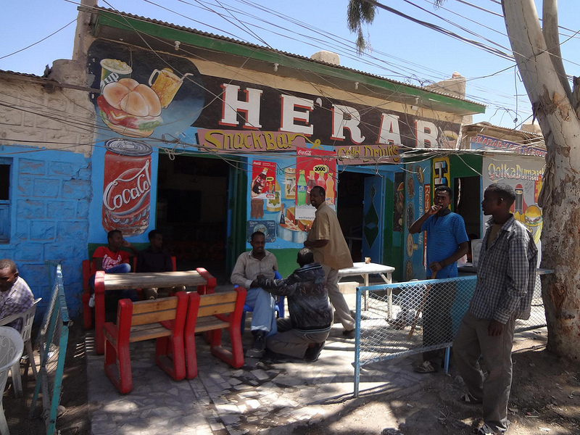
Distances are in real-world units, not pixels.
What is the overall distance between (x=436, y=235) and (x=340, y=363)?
68.3 inches

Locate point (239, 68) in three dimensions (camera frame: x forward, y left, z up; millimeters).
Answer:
(7082, 884, 2614)

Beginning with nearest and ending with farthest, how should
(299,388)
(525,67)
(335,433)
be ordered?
(335,433) → (299,388) → (525,67)

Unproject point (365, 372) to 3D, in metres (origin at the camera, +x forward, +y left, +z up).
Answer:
(4.15, -0.78, -1.59)

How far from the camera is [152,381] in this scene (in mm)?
3795

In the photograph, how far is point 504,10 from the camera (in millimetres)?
4664

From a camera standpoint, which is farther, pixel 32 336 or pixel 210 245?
pixel 210 245

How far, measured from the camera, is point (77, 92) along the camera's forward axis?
5859 millimetres

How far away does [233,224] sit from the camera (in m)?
7.80

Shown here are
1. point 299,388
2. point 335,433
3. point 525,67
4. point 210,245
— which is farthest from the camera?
point 210,245

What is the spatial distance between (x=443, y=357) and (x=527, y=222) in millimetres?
6643

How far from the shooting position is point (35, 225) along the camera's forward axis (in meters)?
5.66

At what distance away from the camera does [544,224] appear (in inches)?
181

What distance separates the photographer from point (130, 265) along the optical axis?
5.75 m

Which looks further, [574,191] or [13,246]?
[13,246]

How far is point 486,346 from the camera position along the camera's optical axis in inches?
123

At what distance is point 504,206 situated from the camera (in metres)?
3.20

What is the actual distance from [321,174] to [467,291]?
170 inches

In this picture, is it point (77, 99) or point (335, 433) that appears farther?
point (77, 99)

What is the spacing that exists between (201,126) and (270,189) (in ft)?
5.47

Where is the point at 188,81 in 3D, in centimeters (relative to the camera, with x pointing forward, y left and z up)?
(663, 167, 223)

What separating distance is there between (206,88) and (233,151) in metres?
1.33

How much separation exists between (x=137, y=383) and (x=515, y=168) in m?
8.51
